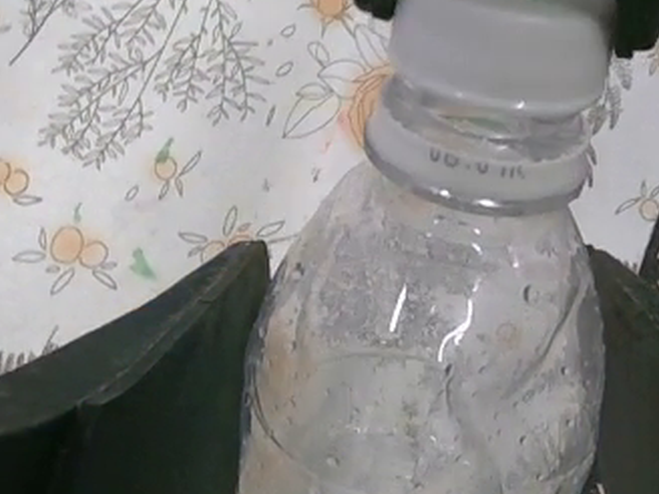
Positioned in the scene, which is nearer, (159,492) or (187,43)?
(159,492)

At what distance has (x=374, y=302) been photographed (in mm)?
108

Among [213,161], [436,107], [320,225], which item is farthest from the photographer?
[213,161]

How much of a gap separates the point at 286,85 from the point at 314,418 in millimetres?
204

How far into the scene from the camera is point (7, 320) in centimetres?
29.0

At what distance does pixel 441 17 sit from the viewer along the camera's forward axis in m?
0.091

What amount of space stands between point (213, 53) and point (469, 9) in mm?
224

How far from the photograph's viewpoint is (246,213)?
11.56 inches

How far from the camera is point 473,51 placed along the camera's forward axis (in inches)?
3.53

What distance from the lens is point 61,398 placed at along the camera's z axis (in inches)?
3.31

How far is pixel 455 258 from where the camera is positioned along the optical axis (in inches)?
4.12

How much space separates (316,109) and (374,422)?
0.203 meters

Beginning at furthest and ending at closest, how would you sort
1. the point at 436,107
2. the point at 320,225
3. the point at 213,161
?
the point at 213,161, the point at 320,225, the point at 436,107

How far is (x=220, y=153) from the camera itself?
0.971 ft

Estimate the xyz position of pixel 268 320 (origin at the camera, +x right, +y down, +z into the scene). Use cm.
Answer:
(-0.9, 1.1, 12.6)

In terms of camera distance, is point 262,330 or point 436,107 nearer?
point 436,107

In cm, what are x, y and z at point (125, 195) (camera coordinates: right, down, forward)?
(-7.3, -1.9, 29.4)

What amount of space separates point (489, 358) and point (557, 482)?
0.082 ft

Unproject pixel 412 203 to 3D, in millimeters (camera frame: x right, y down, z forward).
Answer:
(11, -6, 105)

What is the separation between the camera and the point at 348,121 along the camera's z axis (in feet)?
0.976

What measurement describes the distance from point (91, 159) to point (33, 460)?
24.0cm

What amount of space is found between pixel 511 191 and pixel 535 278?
0.59 inches

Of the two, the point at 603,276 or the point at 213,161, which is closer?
the point at 603,276
